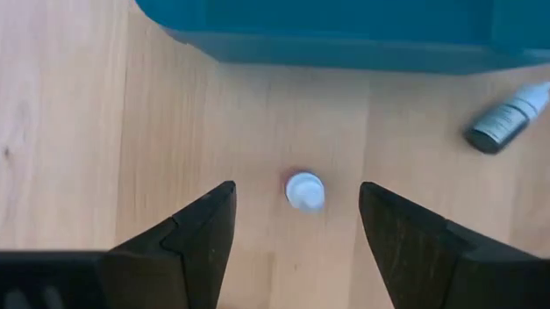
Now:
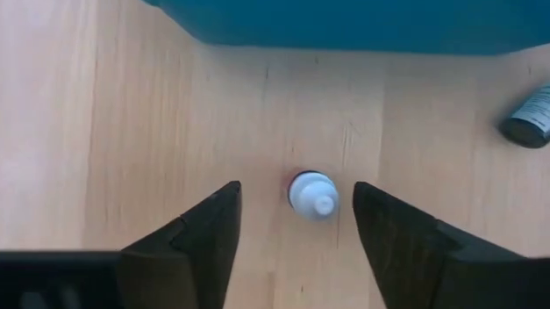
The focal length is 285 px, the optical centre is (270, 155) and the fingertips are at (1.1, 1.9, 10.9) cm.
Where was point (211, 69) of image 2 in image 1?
[223, 82]
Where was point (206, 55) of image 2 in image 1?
[219, 70]
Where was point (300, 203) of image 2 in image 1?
[295, 198]
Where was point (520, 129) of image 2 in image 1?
[480, 139]
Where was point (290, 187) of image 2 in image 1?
[287, 184]
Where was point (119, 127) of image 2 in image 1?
[145, 131]
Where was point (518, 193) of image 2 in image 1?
[478, 191]
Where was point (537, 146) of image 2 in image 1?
[493, 153]
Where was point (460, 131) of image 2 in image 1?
[431, 138]
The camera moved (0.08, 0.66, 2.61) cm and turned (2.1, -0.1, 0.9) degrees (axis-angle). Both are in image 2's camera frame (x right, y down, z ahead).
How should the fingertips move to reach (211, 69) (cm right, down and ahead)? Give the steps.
In image 1: (223, 82)
Lens distortion: small
Without the rotation = (223, 82) rotated by (-2.1, 0.1, -0.9) degrees = (223, 94)
Disparity in y = 94 − 69 = 25 px
Pixels from centre = 94 − 155 = -61 px
Depth = (focal length × move down − pixels from centre × move ahead) ÷ disparity = (285 × 0.66 − (-61) × 2.61) ÷ 25 = (188.1 − (-159.21)) ÷ 25 = 347.31 ÷ 25 = 13.9 cm
Right of the camera = (x − centre x) × depth ÷ focal length = (211 − 270) × 13.9 ÷ 285 = -2.9 cm
Down from the camera = (y − centre y) × depth ÷ focal length = (69 − 155) × 13.9 ÷ 285 = -4.2 cm
From the fingertips = (right, down, depth) − fingertips = (-2.9, -4.2, 13.9) − (1.1, 1.9, 10.9) = (-4.0, -6.1, 3.0) cm
Between the fingers? no
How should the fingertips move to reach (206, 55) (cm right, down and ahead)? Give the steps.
In image 1: (219, 70)
Lens distortion: small
Without the rotation = (219, 70) rotated by (-2.1, 0.1, -0.9) degrees = (219, 82)
Disparity in y = 82 − 55 = 27 px
Pixels from centre = 82 − 155 = -73 px
Depth = (focal length × move down − pixels from centre × move ahead) ÷ disparity = (285 × 0.66 − (-73) × 2.61) ÷ 27 = (188.1 − (-190.53)) ÷ 27 = 378.63 ÷ 27 = 14.0 cm
Right of the camera = (x − centre x) × depth ÷ focal length = (206 − 270) × 14.0 ÷ 285 = -3.1 cm
Down from the camera = (y − centre y) × depth ÷ focal length = (55 − 155) × 14.0 ÷ 285 = -4.9 cm
From the fingertips = (right, down, depth) − fingertips = (-3.1, -4.9, 14.0) − (1.1, 1.9, 10.9) = (-4.2, -6.8, 3.1) cm
Between the fingers? no
